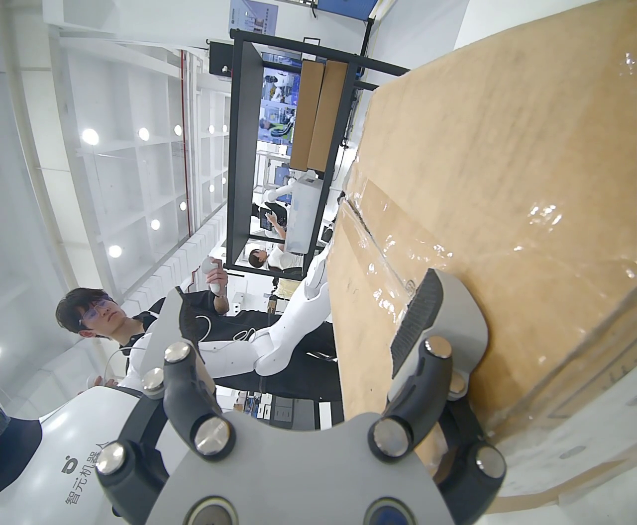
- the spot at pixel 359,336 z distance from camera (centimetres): 19.6
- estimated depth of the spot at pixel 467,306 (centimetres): 8.1
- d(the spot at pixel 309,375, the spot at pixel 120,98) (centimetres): 448.2
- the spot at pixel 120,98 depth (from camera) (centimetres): 316.0
